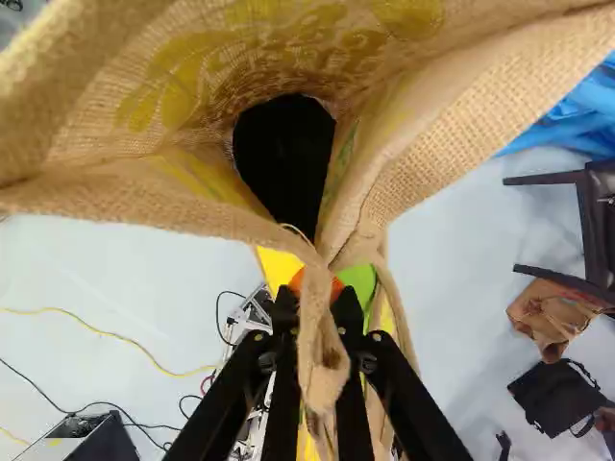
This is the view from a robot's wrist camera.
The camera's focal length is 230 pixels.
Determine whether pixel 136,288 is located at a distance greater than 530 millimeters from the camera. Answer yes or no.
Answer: yes
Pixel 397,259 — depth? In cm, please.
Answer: 117 centimeters
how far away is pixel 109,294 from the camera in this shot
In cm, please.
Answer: 132 centimeters
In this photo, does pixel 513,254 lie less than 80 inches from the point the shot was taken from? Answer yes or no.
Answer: yes
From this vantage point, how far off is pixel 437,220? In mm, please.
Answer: 1116 millimeters
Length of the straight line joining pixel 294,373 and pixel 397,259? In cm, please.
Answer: 114 centimeters
